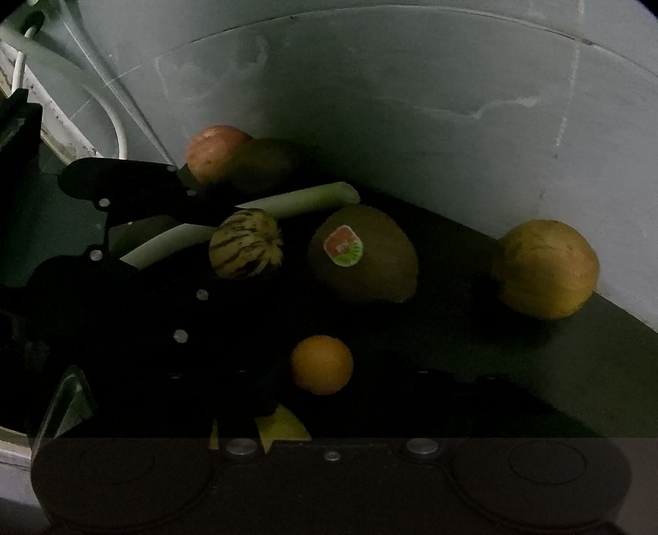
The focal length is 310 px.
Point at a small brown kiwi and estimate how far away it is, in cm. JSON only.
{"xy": [385, 273], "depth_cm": 15.7}
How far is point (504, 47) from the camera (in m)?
0.088
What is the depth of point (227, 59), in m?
0.190
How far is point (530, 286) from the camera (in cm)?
13.4
